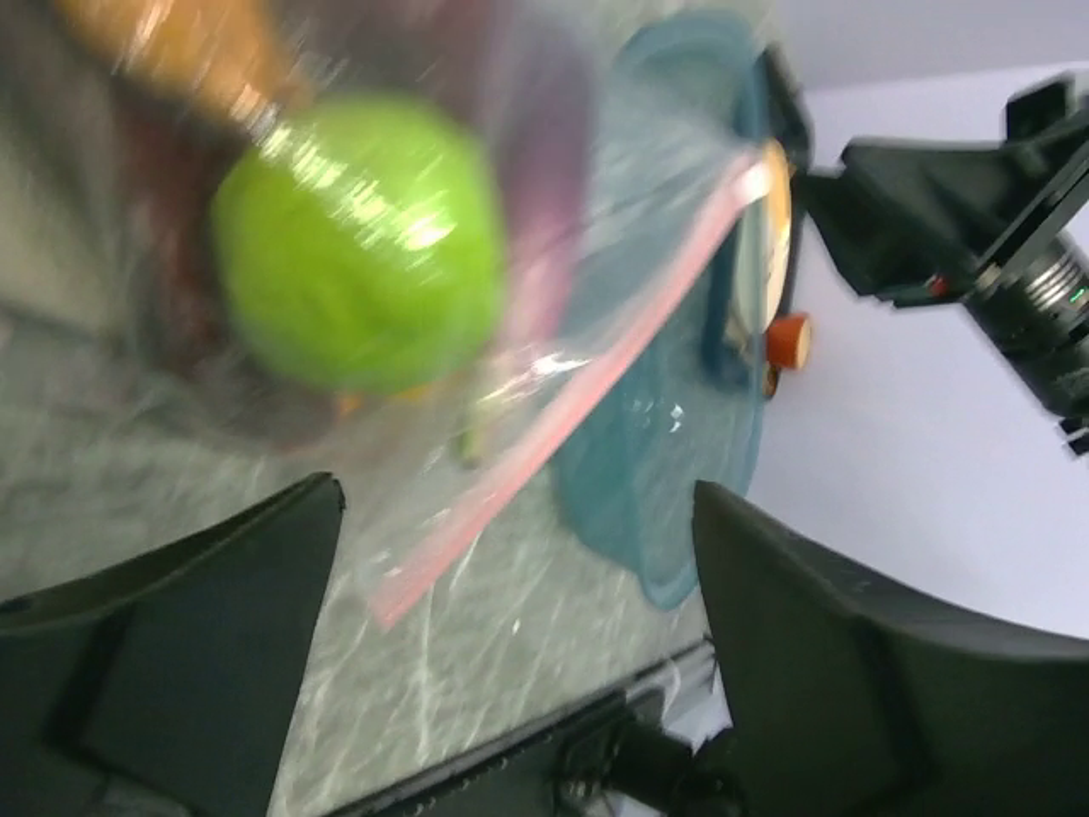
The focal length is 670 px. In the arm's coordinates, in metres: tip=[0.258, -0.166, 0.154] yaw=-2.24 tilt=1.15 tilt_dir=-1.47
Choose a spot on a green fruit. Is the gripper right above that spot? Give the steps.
Green fruit: at (358, 225)
Spot straight below the gripper: (155, 415)
Offset right in the image ≈ -0.005 m, ignoring height (the point only appears right of the landing spot because of the viewpoint)
Offset up in the image ≈ 0.059 m
Image right, in the arm's axes = (cos(yaw), sin(yaw)) = (cos(-2.24), sin(-2.24)) = (-0.620, -0.784)
Image up, in the arm's axes = (-sin(yaw), cos(yaw)) = (0.784, -0.620)
Move = offset right * image right + offset up * image up = -0.005 * (-0.620, -0.784) + 0.059 * (0.784, -0.620) = (0.049, -0.033) m
Goal = tip + move = (0.258, -0.166) + (0.049, -0.033) = (0.307, -0.199) m
Length of the move = sqrt(0.049^2 + (-0.033)^2) = 0.059 m
Lined up (within 0.02 m)? 0.059 >= 0.02, so no
